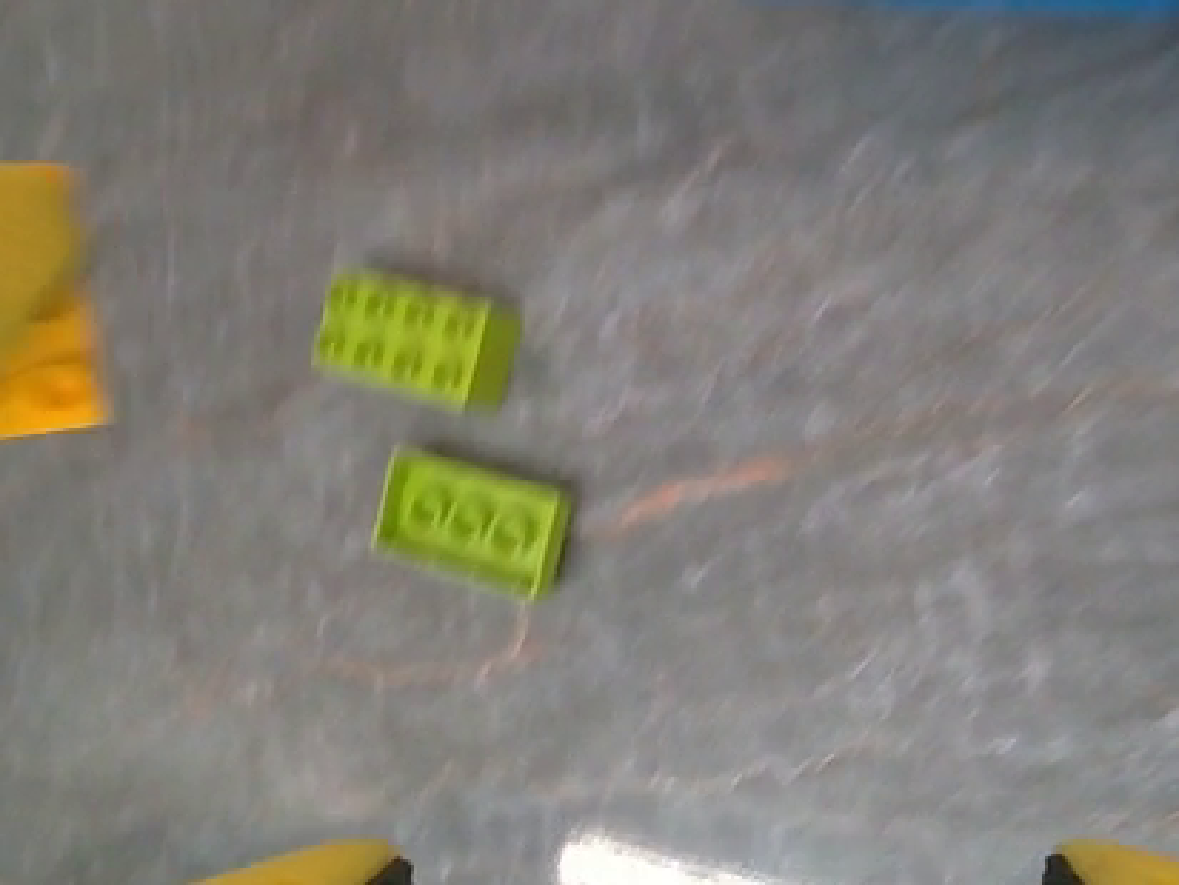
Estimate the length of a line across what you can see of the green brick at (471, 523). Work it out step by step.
Real size ≈ 3.4 cm
Endpoints: (458, 572), (486, 470)
Apparent size = √((486 − 458)² + (572 − 470)²) = 106 px
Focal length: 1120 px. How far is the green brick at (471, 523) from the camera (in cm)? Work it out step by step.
Distance from the camera = focal length × real size / apparent size = 1120 × 3.4 / 106 = 35.9 cm
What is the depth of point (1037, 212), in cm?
29.7
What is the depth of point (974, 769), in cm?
29.6
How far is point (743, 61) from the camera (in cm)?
33.2
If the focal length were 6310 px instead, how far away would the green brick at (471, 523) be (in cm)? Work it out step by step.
Distance from the camera = focal length × real size / apparent size = 6310 × 3.4 / 106 = 202.4 cm
